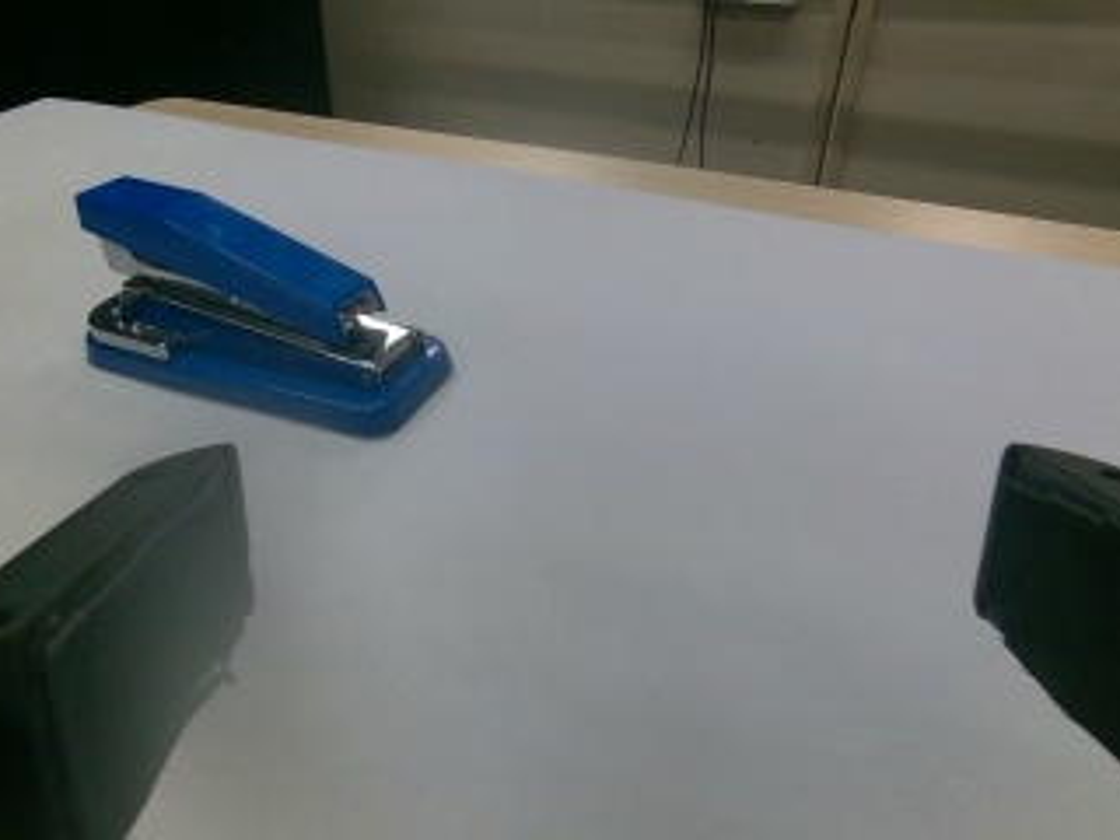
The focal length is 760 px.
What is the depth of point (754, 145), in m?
1.399
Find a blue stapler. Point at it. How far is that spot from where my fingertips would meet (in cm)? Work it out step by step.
Where the fingertips would meet: at (601, 463), depth ≈ 11.2 cm
Blue stapler: at (239, 323), depth ≈ 25.5 cm
Forward = object depth − fingertip depth = 25.5 − 11.2 = 14.3 cm
Right of the fingertips ≈ -11.0 cm
Down from the fingertips ≈ -3.8 cm
Total distance = √(forward² + right² + down²) = √(14.3² + (-11.0)² + (-3.8)²) = 18.4 cm
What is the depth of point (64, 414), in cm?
25.4
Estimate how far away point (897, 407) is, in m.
0.249
